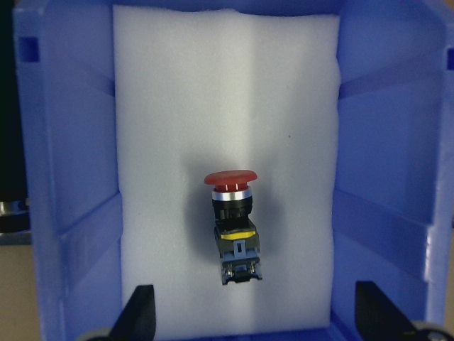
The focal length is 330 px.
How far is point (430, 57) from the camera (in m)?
0.172
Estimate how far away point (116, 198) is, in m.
0.250
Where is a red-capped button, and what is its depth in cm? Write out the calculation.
Pixel: (228, 180)
Edges: (206, 183), (254, 179)
Apparent size = √((254 - 206)² + (183 - 179)²) = 48 px
Physical size ≈ 3.5 cm
Depth = focal length × physical size / apparent size = 330 × 3.5 / 48 = 24.1 cm
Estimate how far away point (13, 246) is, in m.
0.269
